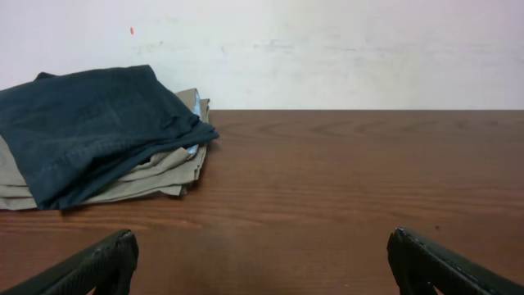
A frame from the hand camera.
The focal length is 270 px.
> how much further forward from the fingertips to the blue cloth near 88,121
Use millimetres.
I'd say 305 mm.
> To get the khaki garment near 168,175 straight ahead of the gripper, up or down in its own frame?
Move the gripper down.
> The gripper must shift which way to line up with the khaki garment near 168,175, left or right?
Should be left.
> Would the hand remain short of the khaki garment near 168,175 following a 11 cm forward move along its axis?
yes
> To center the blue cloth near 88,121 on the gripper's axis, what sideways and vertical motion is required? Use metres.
Move the gripper 0.267 m left and 0.068 m down.
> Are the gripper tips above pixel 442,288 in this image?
Yes.
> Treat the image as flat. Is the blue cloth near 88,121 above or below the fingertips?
In the image, the blue cloth near 88,121 is above the fingertips.
